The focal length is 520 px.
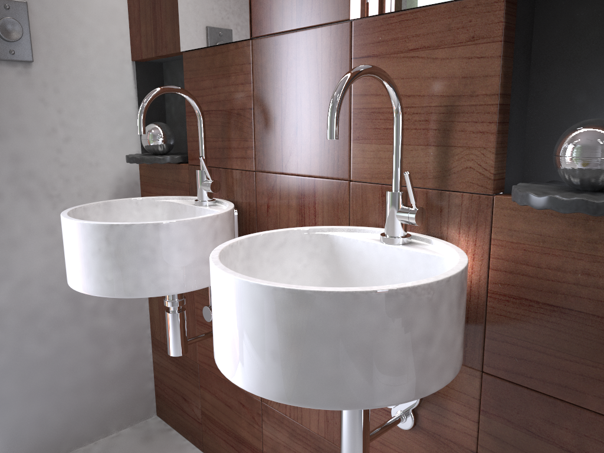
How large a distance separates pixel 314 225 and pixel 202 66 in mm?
572

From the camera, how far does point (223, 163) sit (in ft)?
4.63

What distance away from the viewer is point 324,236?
105 centimetres

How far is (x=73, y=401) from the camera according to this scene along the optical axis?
1.73m

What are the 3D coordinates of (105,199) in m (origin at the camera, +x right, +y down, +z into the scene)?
(-0.64, -0.09, 1.71)

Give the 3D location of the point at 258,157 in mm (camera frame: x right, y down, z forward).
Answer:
(-109, -171, 1303)

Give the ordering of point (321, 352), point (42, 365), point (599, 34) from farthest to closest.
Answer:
point (42, 365) > point (599, 34) > point (321, 352)

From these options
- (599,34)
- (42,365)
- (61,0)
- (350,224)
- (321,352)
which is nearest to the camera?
(321,352)

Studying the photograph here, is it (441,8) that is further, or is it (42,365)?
(42,365)

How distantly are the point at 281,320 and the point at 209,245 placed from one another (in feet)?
1.81

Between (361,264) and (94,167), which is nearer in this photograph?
(361,264)

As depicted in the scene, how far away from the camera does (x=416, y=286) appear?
68 cm

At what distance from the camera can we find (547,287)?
828 millimetres

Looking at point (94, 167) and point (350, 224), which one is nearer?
point (350, 224)

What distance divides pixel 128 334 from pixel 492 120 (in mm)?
1450

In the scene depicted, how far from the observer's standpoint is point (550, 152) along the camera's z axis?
0.91 m

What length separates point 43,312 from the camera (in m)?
1.62

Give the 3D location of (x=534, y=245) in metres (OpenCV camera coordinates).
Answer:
(0.37, 0.03, 0.83)

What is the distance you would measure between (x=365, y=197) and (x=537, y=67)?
39 cm

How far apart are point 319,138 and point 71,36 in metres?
0.92

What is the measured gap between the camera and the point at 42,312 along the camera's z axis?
1.62 meters

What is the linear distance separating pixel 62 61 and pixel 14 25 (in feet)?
0.51

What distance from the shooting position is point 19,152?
1.51 meters
